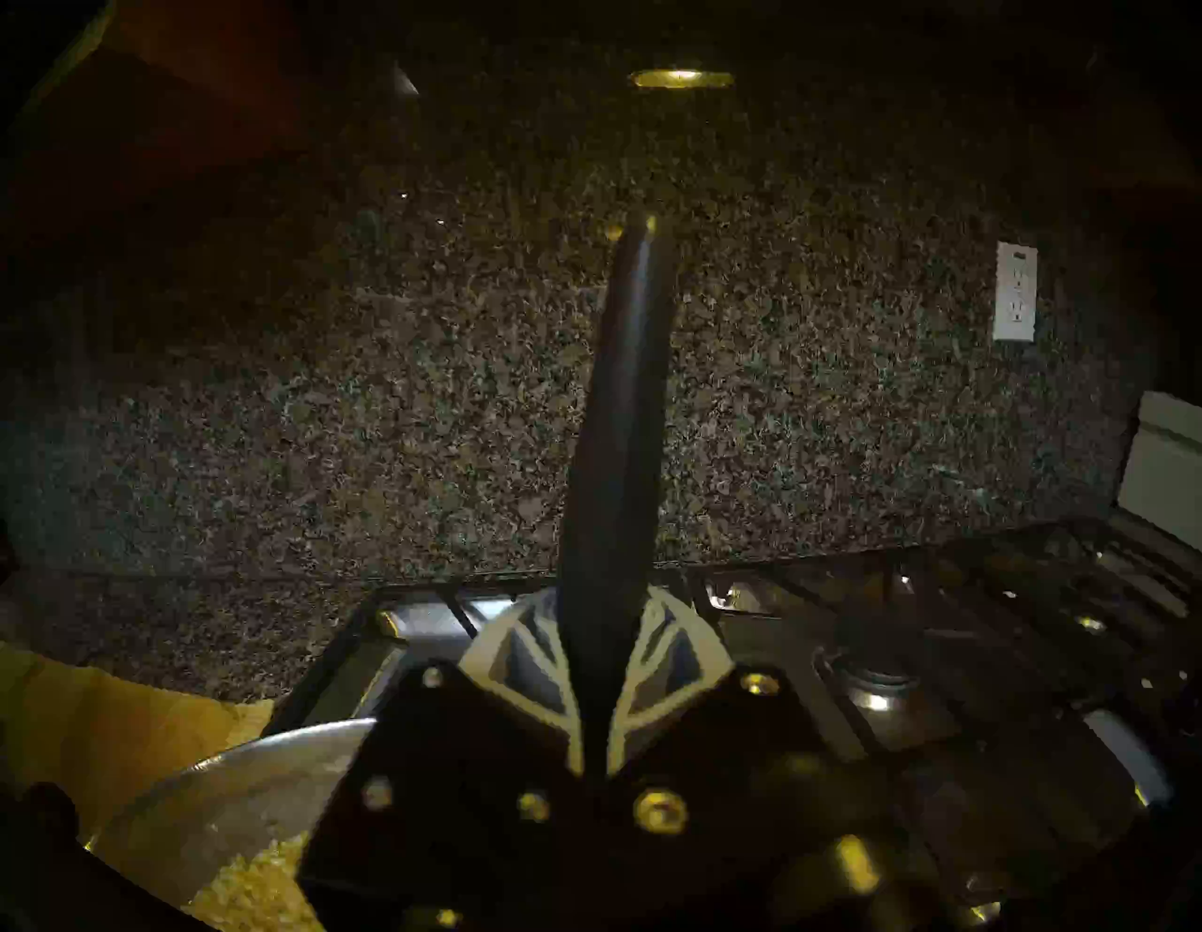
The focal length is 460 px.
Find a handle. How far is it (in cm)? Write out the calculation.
Pixel: (611, 516)
Edge pixels: (567, 488), (658, 500)
Size in pixels = sqrt((658 - 567)^2 + (500 - 488)^2) = 92 px
Physical size ≈ 2.0 cm
Depth = focal length * physical size / size in pixels = 460 * 2.0 / 92 = 10.0 cm
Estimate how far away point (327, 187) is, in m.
0.391
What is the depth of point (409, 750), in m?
0.063
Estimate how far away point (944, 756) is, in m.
0.227
